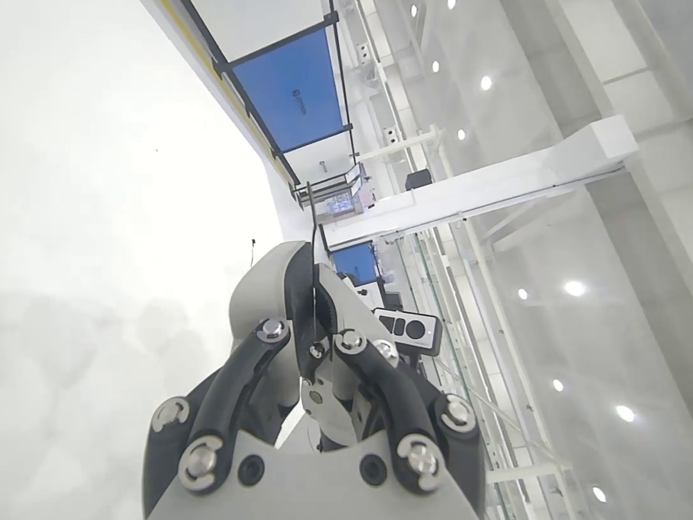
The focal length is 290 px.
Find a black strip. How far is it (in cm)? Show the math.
Position in the image: (332, 18)
Edges: (216, 70), (338, 16)
Size in pixels = √((338 - 216)² + (70 - 16)²) = 133 px
Actual size ≈ 98.1 cm
Depth = focal length · actual size / size in pixels = 290 · 98.1 / 133 = 213.9 cm
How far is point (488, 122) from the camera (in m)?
3.69
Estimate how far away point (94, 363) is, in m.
0.18
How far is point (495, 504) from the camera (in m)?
4.51
